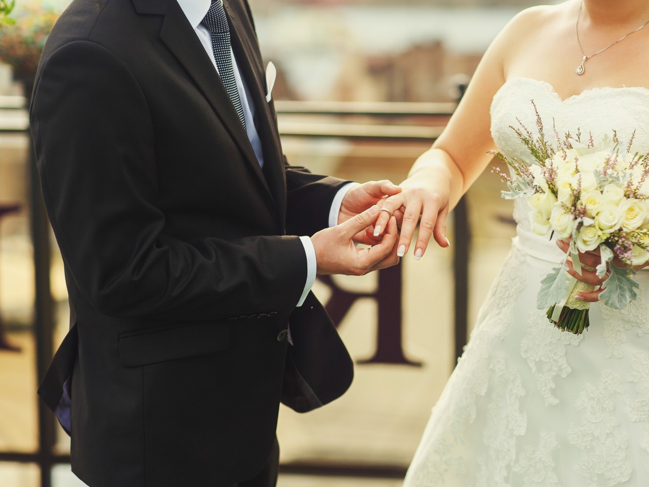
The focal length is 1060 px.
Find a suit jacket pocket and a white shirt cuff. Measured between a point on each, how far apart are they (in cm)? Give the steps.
Suit jacket pocket: pixel (171, 343), depth: about 144.0 cm
White shirt cuff: pixel (308, 267), depth: about 145.8 cm
Difference in the image plane: about 21.2 cm
Depth difference = 145.8 - 144.0 = 1.8 cm
Straight-line distance = sqrt(difference in the image plane^2 + depth difference^2) = sqrt(21.2^2 + 1.8^2) = 21.3 cm
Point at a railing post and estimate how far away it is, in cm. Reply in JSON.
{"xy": [461, 256], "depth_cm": 231.5}
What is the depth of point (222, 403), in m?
1.49
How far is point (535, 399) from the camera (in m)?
1.60
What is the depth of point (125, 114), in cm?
133.0
